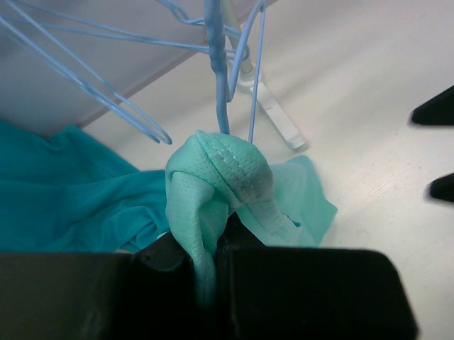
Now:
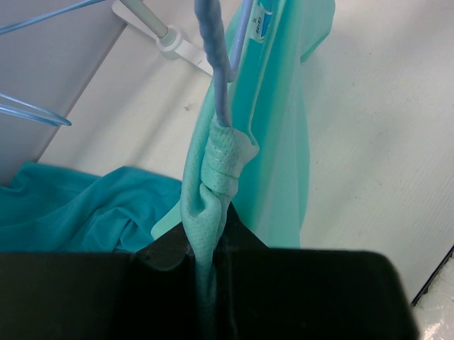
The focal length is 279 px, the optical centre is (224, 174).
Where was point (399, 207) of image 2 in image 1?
hidden
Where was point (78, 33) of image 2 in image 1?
[168, 34]
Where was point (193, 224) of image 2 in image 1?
moved
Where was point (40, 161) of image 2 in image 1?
[84, 130]
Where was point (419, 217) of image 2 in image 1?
hidden
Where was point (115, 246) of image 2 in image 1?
[130, 240]
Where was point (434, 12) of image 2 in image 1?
out of view
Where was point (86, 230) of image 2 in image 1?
[109, 215]
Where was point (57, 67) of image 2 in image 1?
[137, 56]
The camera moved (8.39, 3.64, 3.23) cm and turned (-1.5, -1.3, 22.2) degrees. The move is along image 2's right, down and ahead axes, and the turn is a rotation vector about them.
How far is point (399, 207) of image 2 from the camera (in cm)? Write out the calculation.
In image 1: hidden, so can't triangulate
Depth ≈ 36.6 cm
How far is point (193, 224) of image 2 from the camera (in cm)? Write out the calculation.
In image 1: it moved, so can't triangulate
Depth ≈ 9.5 cm
